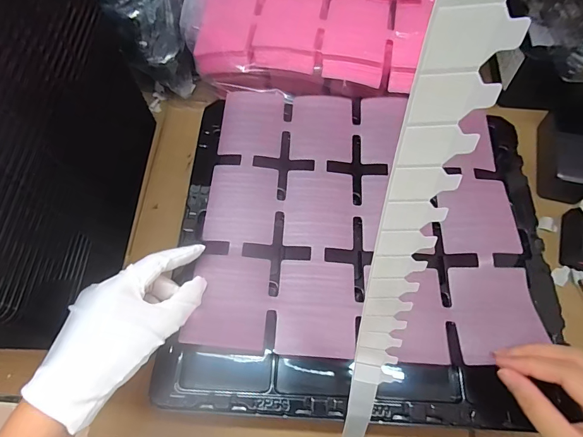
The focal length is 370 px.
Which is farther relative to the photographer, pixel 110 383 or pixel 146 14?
pixel 146 14

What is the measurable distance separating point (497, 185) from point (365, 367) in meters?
0.251

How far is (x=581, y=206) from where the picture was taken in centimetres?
44.4

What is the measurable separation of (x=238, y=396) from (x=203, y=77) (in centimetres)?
39.2

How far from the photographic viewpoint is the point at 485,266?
355 millimetres

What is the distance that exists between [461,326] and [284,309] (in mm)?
163

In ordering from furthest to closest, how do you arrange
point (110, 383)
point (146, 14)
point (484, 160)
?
1. point (146, 14)
2. point (484, 160)
3. point (110, 383)

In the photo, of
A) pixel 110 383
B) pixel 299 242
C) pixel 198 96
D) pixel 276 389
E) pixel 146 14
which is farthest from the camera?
pixel 198 96

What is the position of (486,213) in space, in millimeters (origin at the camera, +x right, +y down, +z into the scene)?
(203, -5, 384)

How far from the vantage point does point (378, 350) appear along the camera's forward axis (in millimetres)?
263

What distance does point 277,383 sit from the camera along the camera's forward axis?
1.044ft

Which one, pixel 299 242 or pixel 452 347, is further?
pixel 299 242

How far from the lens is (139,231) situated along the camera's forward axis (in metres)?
0.470

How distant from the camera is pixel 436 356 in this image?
12.76 inches

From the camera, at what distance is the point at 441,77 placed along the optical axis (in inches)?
4.74

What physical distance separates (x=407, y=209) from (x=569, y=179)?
41.3cm

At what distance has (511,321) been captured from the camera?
329 mm

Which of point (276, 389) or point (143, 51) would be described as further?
point (143, 51)

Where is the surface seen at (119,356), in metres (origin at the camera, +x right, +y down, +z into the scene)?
(-0.126, 0.101, 0.268)

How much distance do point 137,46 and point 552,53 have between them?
0.530 meters

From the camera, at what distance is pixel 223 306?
336mm

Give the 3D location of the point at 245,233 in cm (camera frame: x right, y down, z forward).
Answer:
(-4.7, 1.6, 37.9)

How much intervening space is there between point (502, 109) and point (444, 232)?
0.307 meters
